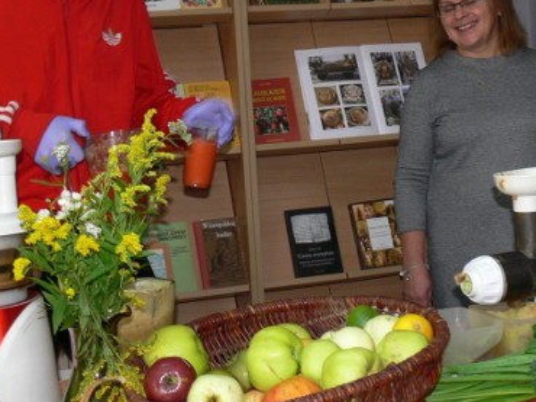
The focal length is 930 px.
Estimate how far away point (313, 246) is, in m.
3.375
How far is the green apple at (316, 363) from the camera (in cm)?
111.2
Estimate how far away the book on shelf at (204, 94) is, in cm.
328.5
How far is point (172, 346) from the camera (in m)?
1.150
